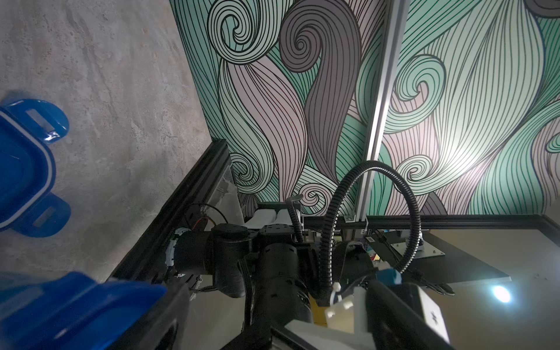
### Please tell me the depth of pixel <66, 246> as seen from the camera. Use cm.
Its depth is about 16.9 cm.

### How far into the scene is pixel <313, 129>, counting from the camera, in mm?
Depth: 525 mm.

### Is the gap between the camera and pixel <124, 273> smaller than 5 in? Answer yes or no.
No

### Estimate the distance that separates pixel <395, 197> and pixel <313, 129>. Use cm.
Roughly 33.7 cm.

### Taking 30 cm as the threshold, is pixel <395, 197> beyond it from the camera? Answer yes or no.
Yes

